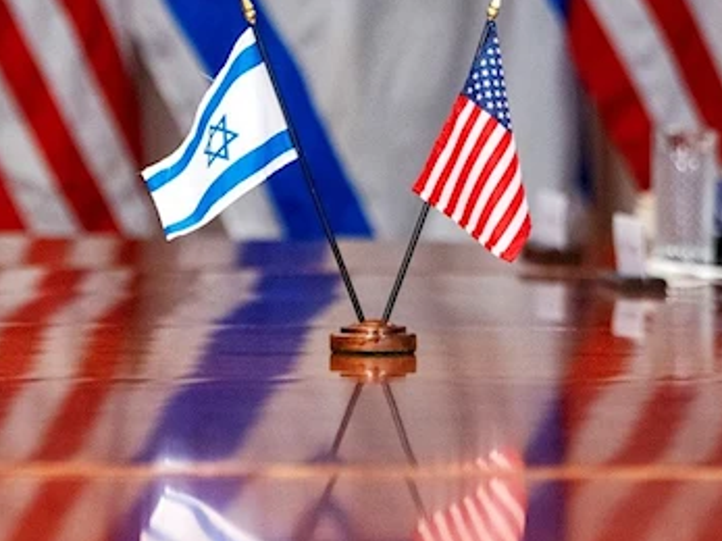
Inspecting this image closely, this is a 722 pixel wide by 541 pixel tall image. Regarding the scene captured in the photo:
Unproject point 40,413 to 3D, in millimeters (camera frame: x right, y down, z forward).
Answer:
(-270, 120, 3674)

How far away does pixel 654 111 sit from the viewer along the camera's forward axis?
10.3 metres

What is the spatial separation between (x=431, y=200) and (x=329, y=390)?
25.5 inches

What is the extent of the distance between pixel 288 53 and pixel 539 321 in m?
4.59

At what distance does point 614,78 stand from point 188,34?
3.52 ft

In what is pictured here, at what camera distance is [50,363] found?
4398 millimetres

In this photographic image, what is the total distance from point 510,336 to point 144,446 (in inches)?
67.7

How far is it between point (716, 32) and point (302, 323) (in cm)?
518

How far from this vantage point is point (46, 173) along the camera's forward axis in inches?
394

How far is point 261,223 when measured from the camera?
10144mm

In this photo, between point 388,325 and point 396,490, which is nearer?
point 396,490

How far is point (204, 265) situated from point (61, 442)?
3.71 metres

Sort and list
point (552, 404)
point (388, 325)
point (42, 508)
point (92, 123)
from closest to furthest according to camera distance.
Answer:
point (42, 508)
point (552, 404)
point (388, 325)
point (92, 123)

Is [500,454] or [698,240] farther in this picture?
[698,240]

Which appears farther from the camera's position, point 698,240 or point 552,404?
point 698,240

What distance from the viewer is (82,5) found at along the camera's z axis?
32.6 feet

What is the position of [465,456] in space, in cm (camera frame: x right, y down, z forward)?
(8, 14, 324)

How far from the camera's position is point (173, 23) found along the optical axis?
387 inches

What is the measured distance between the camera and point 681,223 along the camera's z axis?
22.4 feet

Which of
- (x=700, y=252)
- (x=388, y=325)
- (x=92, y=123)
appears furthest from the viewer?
(x=92, y=123)

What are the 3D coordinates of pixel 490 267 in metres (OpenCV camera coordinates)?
(0.21, -0.01, 7.10)

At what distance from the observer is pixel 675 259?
6875 millimetres

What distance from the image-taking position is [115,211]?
396 inches
